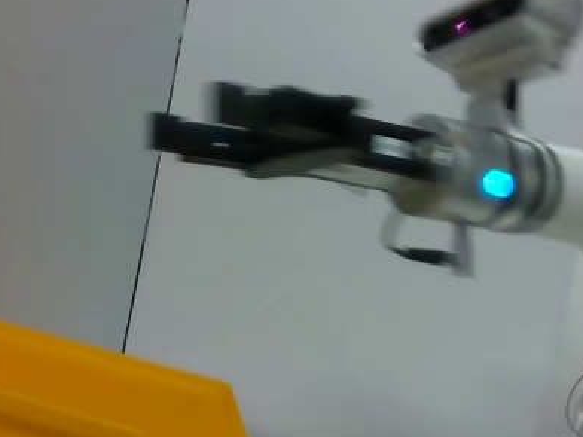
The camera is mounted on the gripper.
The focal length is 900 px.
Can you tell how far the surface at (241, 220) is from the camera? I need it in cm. 88 centimetres.
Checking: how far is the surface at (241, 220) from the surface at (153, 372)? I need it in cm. 34 centimetres.
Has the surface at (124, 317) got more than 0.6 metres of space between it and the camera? Yes.
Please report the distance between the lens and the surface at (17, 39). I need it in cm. 63 centimetres.
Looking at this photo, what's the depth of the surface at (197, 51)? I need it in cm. 89 centimetres.
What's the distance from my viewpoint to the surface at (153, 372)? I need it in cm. 56 centimetres.
